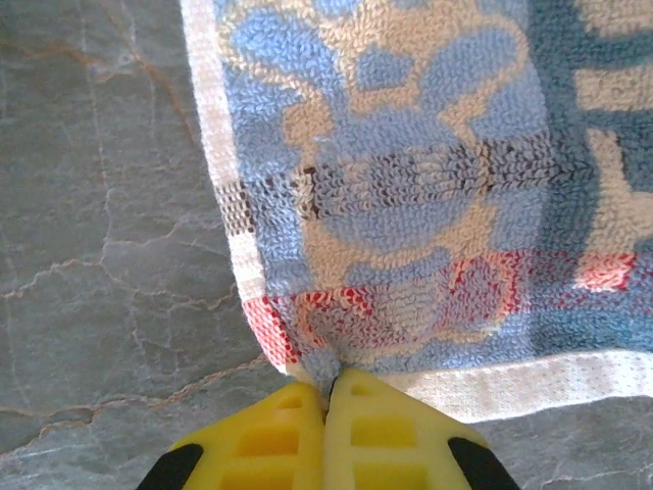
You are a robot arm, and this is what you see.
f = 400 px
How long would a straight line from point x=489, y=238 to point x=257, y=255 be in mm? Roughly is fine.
Estimated: 50 mm.
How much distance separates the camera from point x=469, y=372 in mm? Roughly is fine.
95 mm.
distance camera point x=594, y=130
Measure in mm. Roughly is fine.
Approximately 82 mm.
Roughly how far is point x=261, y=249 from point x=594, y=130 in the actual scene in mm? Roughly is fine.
approx 74 mm
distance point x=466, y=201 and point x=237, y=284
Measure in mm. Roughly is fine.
Close to 53 mm.
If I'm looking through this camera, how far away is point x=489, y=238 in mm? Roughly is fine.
I'd say 87 mm.
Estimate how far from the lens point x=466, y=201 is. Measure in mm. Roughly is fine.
Estimated at 84 mm.
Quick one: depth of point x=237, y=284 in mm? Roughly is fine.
I'd estimate 89 mm.
